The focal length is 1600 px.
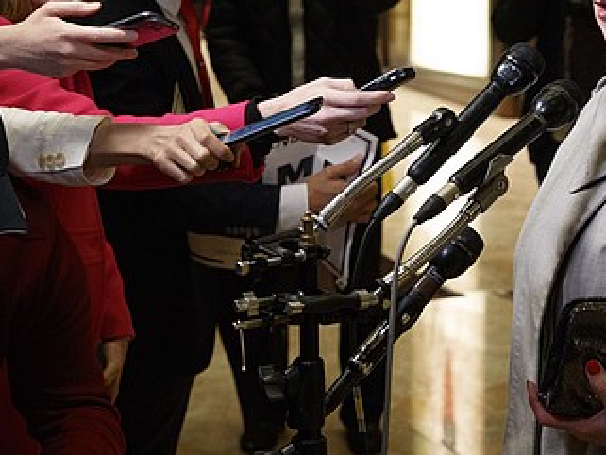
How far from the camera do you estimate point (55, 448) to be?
225 cm

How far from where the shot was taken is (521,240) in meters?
2.35

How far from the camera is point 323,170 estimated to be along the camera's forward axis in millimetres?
2685

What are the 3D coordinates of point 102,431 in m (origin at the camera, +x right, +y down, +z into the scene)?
(-0.29, 0.29, 2.30)

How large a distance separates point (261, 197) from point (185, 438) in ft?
6.36

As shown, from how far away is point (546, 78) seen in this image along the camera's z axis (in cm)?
542

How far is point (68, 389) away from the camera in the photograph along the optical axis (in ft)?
7.61

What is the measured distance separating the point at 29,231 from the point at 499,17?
10.7 ft

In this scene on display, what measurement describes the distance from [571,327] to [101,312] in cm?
113

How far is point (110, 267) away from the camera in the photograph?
9.94ft

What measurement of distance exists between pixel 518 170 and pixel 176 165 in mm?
6536

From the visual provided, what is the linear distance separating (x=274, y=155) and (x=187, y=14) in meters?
0.79

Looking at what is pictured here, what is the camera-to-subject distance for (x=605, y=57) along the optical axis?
16.9 feet

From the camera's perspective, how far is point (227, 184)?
3.07 m

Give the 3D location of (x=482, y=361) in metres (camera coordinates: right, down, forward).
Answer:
(0.61, 0.46, 5.51)

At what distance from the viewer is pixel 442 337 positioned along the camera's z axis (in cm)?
581

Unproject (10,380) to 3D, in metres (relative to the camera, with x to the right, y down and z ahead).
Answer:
(-0.43, 0.22, 2.33)

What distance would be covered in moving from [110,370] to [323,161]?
59cm
